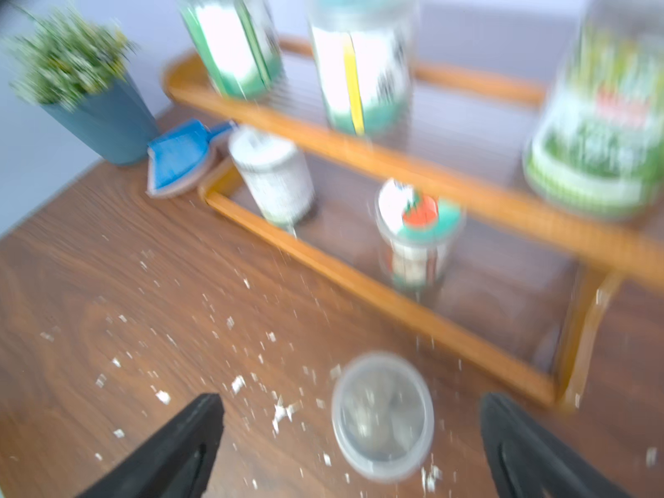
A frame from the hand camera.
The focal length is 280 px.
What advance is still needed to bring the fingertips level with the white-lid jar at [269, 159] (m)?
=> 0.256
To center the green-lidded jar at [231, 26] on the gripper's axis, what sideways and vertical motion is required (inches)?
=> left 3.7 / up 5.6
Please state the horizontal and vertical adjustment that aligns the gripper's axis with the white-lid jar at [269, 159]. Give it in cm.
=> left 7.2 / up 3.2
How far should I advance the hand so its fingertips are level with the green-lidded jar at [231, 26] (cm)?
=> 24.4
